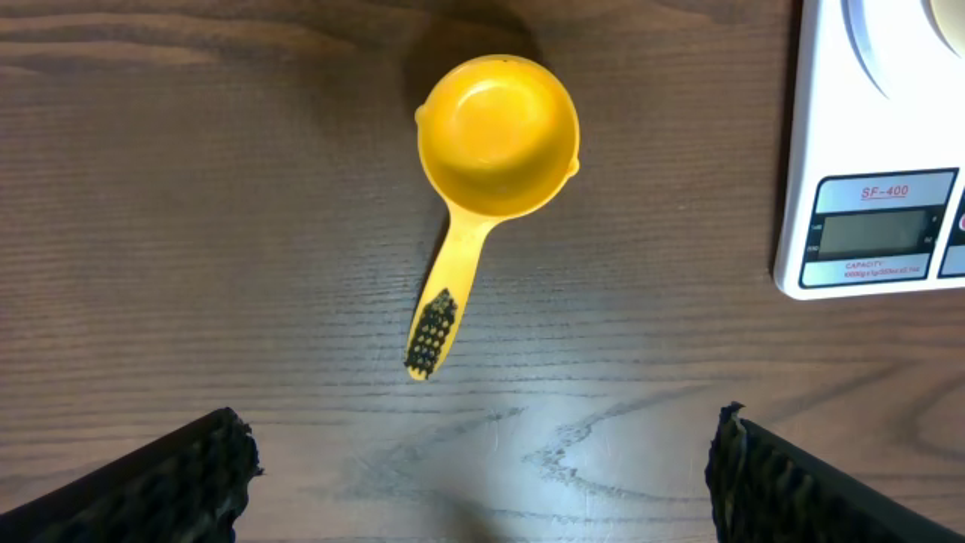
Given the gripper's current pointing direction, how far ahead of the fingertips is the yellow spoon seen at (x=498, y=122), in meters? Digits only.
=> 0.155
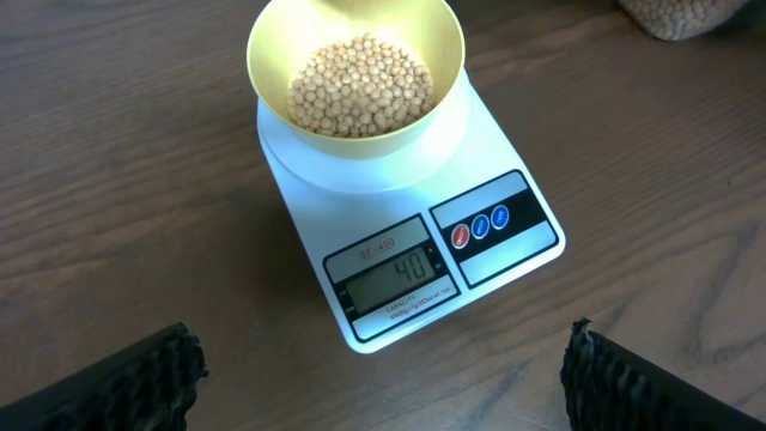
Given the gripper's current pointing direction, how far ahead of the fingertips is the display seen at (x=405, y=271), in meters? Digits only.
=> 0.125
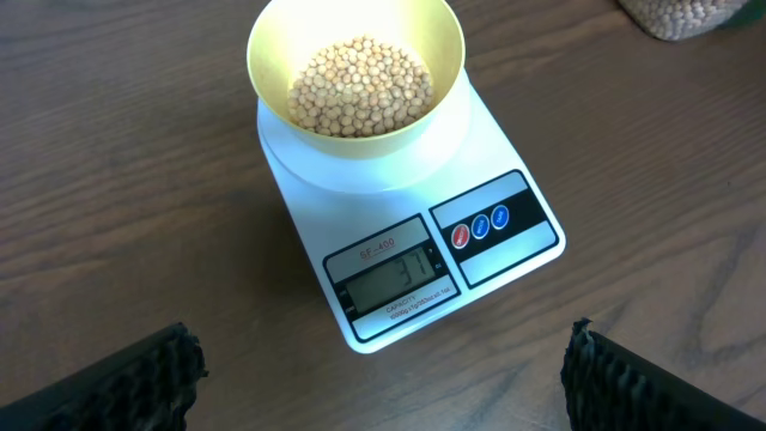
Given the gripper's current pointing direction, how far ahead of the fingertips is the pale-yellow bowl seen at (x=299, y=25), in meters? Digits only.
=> 0.193
